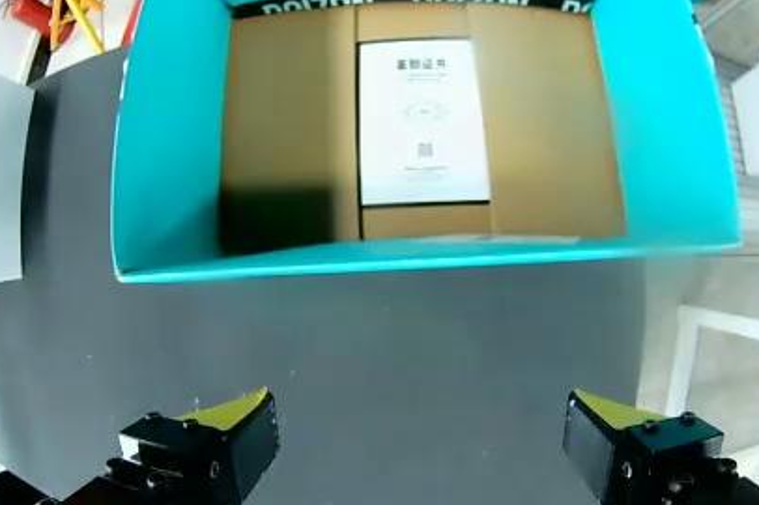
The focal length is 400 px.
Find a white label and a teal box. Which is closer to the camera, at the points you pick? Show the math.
White label: pixel (425, 126), depth ≈ 34.6 cm
Teal box: pixel (163, 98), depth ≈ 23.5 cm
Compare the depths: 23.5 < 34.6
Closer to the camera: teal box
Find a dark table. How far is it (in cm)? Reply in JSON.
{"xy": [386, 360], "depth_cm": 34.9}
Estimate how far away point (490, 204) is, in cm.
34.7
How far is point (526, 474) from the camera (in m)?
0.353
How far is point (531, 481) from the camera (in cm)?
35.4
